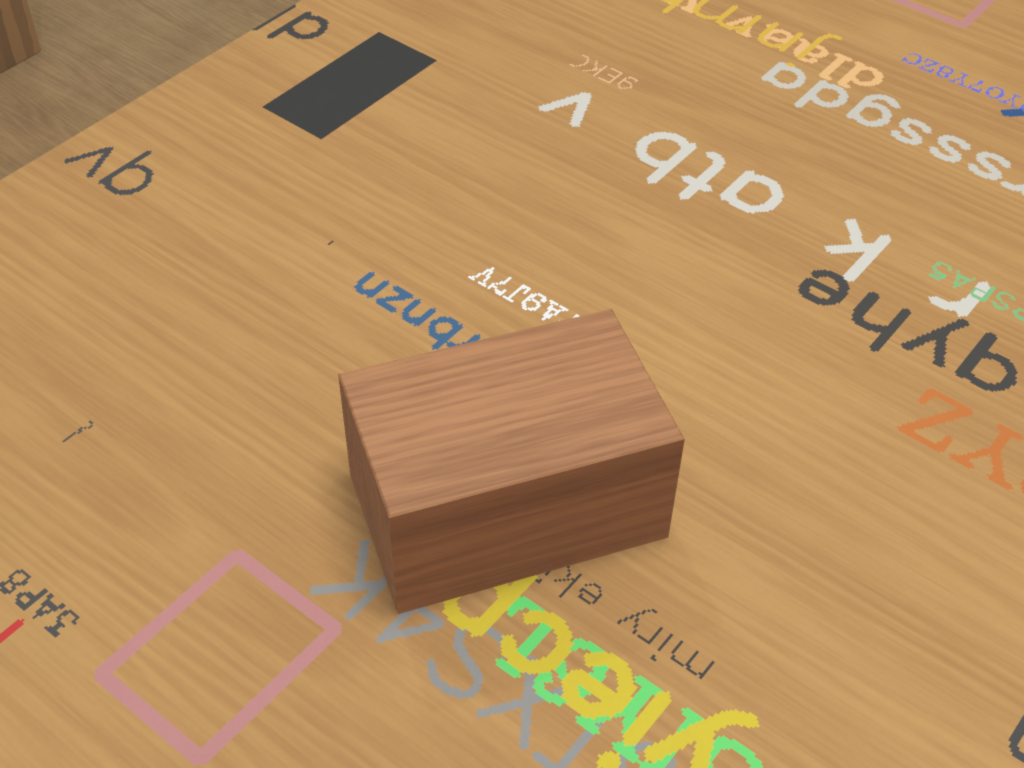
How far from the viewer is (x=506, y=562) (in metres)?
0.233

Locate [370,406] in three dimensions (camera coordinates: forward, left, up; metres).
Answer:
(0.228, 0.024, -0.004)

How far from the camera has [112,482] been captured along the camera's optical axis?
0.252 meters

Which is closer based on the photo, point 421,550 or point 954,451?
point 421,550

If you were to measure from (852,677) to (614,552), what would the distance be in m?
0.046

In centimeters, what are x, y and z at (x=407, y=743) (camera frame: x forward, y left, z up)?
(21.7, 1.7, -5.7)

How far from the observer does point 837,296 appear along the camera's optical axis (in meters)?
0.288

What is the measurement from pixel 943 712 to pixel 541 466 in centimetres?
7.7

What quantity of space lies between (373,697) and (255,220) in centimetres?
12.3

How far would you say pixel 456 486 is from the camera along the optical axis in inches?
8.52

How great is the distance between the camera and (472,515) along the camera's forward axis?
8.64 inches

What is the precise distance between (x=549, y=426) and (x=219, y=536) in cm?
6.5

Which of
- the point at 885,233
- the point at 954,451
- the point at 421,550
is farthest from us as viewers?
the point at 885,233

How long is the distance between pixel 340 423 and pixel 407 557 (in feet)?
0.158

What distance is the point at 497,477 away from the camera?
218 mm

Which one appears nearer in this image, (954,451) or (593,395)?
(593,395)

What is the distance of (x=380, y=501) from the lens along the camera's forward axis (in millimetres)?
218

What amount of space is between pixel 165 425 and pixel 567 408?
8.3cm

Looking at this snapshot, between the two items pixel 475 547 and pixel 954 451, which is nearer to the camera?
pixel 475 547

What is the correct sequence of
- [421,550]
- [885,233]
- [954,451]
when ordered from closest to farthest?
[421,550] → [954,451] → [885,233]

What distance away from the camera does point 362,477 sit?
235mm

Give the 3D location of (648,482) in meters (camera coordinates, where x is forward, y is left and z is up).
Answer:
(0.230, -0.023, -0.017)

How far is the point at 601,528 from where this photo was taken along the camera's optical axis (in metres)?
0.235
